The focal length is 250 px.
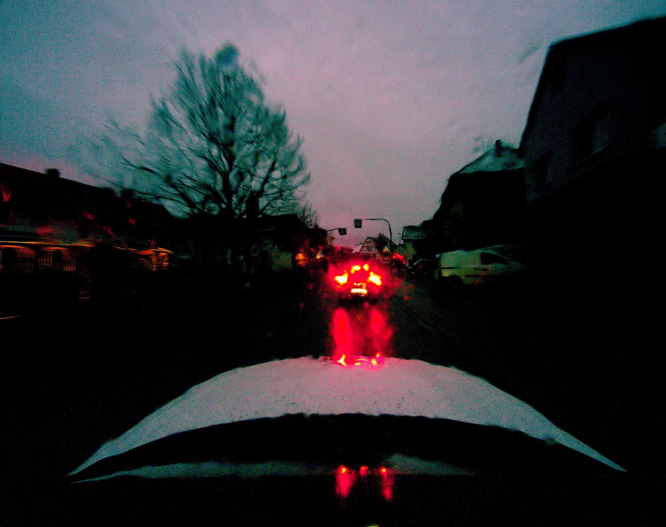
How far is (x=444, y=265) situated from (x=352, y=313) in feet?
16.4

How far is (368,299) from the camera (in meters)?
9.42

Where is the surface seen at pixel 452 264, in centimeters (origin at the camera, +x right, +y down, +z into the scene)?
(514, 10, 1116)

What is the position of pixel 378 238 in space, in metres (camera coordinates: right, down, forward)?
(4.50, -2.56, 27.33)

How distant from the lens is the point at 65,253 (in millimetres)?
7259

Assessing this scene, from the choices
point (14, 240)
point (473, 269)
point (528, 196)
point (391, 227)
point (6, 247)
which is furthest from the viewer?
point (391, 227)

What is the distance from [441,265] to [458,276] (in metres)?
1.00

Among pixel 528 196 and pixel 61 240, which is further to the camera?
pixel 528 196

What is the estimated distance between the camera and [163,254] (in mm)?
11318

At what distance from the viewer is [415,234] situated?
50.8 meters

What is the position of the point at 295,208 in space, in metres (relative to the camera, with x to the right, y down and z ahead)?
(-2.64, -3.30, 15.47)

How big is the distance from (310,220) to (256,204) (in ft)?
48.6

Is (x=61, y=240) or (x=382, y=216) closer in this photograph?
(x=61, y=240)

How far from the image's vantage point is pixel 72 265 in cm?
741

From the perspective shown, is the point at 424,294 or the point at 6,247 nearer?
the point at 6,247

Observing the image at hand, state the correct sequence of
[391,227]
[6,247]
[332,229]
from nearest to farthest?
[6,247] → [391,227] → [332,229]

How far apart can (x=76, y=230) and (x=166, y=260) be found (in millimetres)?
17756

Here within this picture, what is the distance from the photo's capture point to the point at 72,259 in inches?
291

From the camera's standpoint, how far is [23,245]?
6.51 meters

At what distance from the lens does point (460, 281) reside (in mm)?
11232

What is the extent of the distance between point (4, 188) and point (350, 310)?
2697 cm

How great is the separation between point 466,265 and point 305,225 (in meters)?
20.0

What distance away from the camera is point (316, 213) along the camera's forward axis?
29.3 metres
